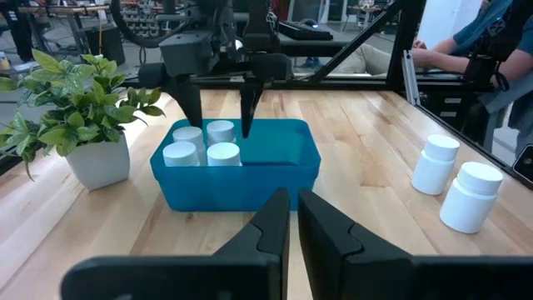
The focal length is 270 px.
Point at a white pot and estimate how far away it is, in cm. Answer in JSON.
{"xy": [98, 161], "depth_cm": 33.0}
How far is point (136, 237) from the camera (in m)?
0.286
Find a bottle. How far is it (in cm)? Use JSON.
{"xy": [435, 162], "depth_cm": 33.5}
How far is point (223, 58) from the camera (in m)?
0.299
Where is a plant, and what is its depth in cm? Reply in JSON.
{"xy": [86, 116], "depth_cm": 29.4}
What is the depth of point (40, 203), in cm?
32.9
